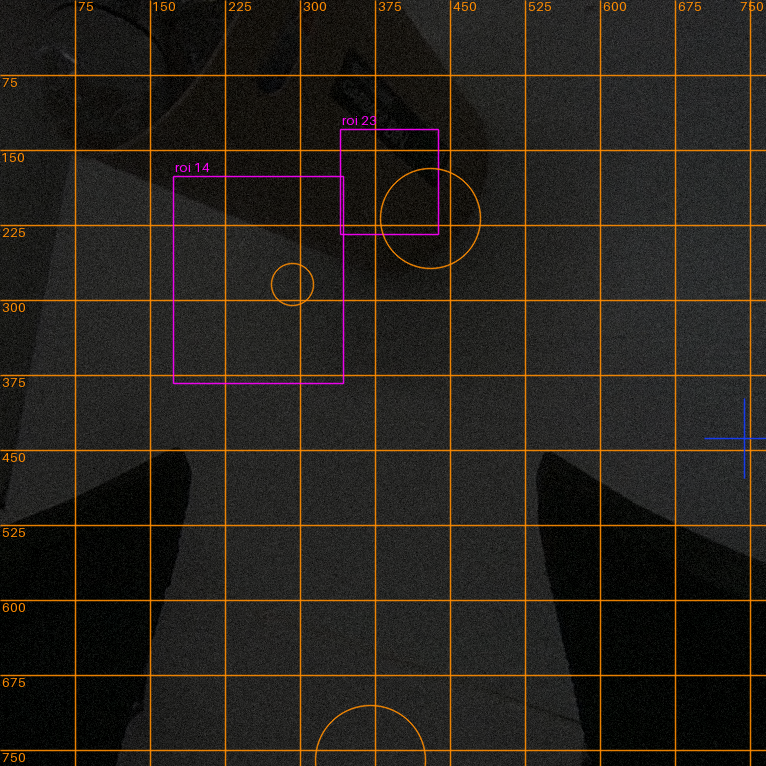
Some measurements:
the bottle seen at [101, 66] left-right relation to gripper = Left
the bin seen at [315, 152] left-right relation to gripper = Left
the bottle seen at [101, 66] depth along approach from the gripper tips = 22.0 cm
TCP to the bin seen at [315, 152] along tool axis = 23.3 cm
